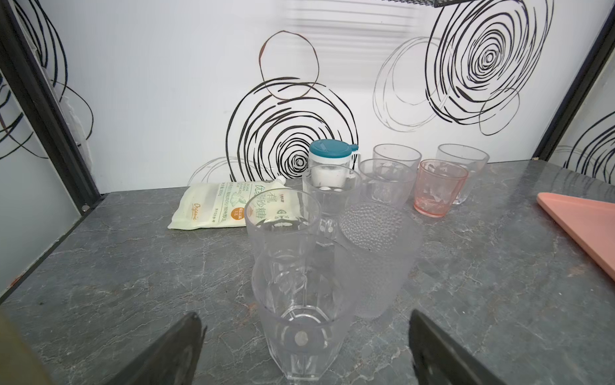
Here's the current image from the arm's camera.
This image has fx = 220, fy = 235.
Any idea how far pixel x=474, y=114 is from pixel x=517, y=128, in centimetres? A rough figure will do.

17 cm

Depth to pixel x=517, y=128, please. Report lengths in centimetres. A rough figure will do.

65 cm

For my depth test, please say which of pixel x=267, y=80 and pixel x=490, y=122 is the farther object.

Pixel x=490, y=122

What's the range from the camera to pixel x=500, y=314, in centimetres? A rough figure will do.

24 cm

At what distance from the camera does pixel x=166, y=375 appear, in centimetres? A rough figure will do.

7 cm

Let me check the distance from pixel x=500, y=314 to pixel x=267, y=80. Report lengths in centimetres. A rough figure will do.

50 cm

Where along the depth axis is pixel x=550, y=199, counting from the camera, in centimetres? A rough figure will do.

45 cm

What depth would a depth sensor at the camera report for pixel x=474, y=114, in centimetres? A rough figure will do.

60 cm

